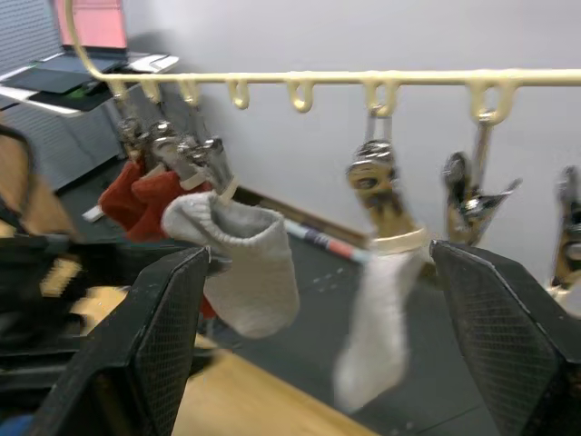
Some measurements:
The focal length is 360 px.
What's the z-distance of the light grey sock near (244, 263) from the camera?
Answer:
23.4 cm.
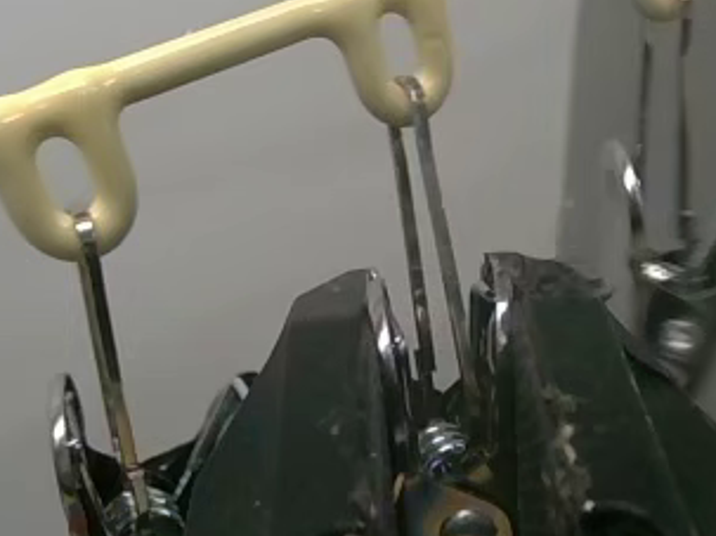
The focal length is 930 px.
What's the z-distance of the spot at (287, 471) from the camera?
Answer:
6.9 cm.
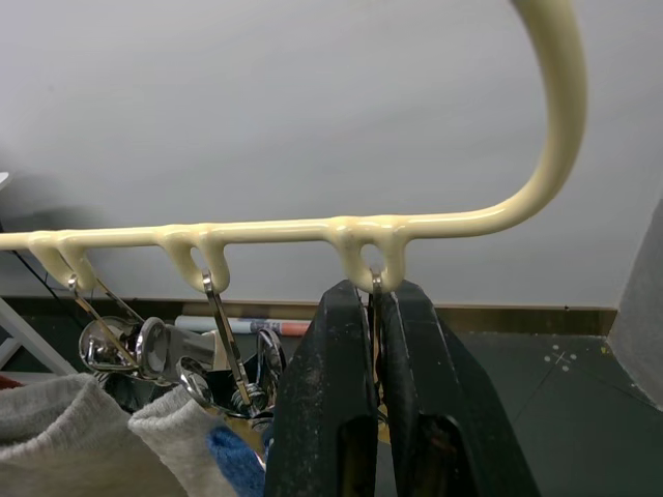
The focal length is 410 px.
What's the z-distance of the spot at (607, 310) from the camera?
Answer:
92.3 cm.
